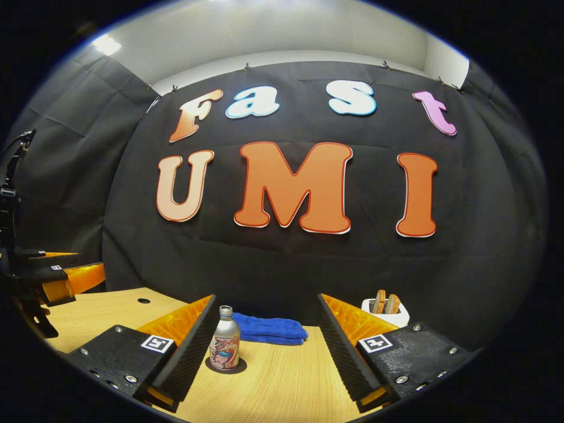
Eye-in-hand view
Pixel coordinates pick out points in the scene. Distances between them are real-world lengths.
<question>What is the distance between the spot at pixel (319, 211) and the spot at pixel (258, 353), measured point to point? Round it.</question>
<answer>About 18 inches</answer>
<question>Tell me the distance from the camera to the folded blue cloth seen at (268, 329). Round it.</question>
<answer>About 17 inches</answer>
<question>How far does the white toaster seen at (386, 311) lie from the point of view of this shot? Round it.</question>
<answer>About 13 inches</answer>
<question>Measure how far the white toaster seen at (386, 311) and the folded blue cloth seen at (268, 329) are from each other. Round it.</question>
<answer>About 13 inches</answer>
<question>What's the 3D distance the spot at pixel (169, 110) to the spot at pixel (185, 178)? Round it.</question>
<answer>About 24 inches</answer>
